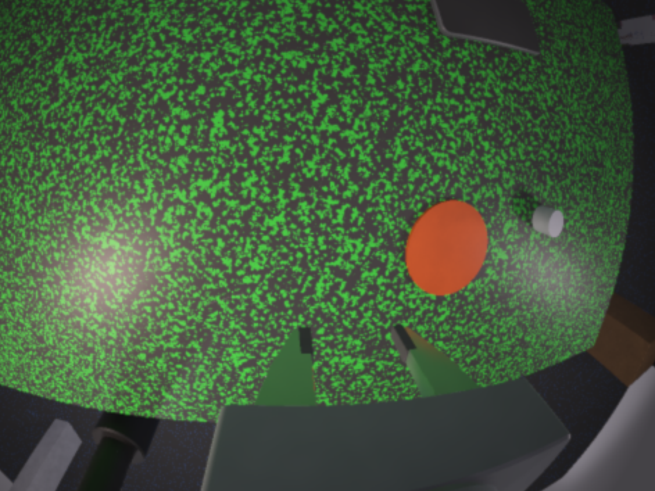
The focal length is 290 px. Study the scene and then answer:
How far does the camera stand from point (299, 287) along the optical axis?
258mm

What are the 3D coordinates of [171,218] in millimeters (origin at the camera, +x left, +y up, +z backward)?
(131, 25, -222)

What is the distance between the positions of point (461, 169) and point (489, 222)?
64 mm

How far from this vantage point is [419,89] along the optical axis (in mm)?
226

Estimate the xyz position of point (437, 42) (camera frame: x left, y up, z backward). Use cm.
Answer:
(-10.9, 18.7, -21.5)

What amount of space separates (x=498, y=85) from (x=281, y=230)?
0.264 m

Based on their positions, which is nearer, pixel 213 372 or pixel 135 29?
pixel 135 29

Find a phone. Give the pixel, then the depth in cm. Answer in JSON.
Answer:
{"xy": [480, 15], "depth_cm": 20.4}

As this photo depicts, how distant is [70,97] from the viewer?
0.171 metres

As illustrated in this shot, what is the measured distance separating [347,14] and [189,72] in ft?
0.468

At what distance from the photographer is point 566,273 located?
315mm

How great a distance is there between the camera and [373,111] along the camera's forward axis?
226 millimetres

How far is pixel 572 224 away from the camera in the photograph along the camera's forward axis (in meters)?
0.295

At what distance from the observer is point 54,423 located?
38.88 inches

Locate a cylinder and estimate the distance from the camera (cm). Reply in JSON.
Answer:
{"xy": [548, 221], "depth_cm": 25.5}

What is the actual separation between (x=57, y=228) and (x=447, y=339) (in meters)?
0.435

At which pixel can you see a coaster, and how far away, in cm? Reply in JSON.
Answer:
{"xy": [446, 247], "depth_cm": 26.6}

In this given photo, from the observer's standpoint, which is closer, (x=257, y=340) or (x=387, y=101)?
(x=387, y=101)

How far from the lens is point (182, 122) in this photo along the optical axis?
0.666ft
